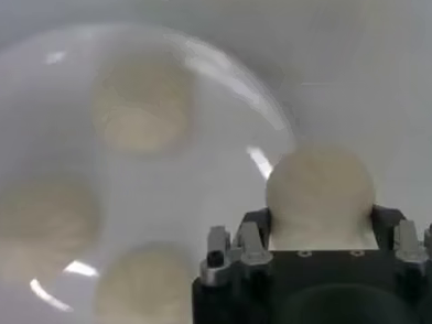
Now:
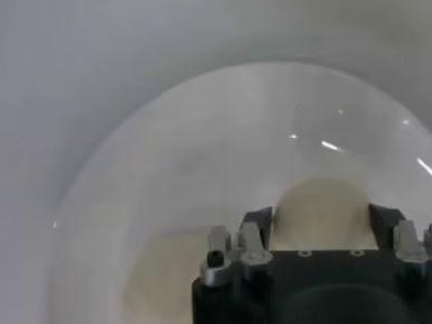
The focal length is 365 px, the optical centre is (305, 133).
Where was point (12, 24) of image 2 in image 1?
out of view
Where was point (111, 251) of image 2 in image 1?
out of view
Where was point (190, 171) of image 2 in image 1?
[44, 103]
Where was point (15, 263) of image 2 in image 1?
out of view
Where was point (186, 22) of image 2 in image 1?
out of view
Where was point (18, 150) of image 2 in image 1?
out of view
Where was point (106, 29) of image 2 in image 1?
out of view
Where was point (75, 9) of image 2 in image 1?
out of view
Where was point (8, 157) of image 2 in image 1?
out of view
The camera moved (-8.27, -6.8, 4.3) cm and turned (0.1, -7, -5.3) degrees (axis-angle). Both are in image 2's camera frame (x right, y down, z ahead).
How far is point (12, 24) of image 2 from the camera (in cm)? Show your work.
Match in image 1: out of view, so can't triangulate
Depth by eye: about 24.0 cm
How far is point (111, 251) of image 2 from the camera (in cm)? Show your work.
Match in image 1: out of view, so can't triangulate
Depth by eye: about 25.3 cm
